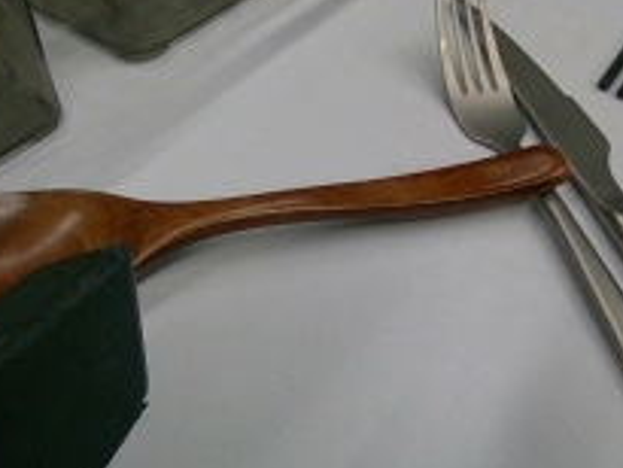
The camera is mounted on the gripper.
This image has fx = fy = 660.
closer one (the spot at <572, 223>, the steel fork seen at <475, 74>) ... the spot at <572, 223>
depth to the spot at <62, 296> ... 75 millimetres
shallower of the spot at <271, 171> and the spot at <399, 344> ... the spot at <399, 344>
distance camera to the brown wooden spoon seen at <217, 217> ... 176 millimetres
